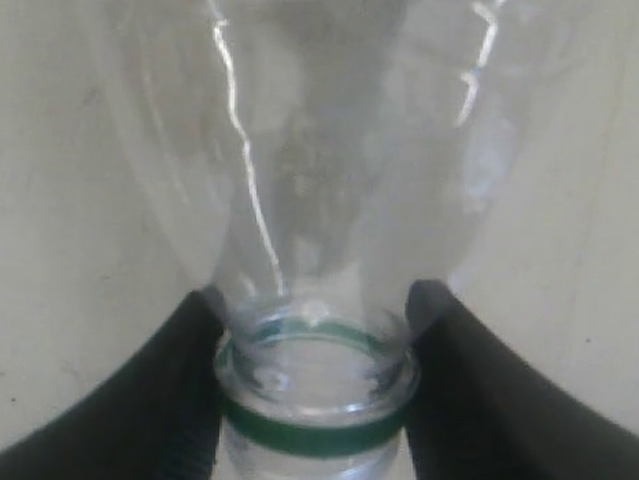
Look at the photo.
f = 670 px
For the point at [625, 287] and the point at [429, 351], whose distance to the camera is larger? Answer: The point at [625, 287]
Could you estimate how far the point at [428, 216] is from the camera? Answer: 0.132 metres
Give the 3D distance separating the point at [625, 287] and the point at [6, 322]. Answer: 0.123 metres
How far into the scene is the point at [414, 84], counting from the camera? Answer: 0.123 metres
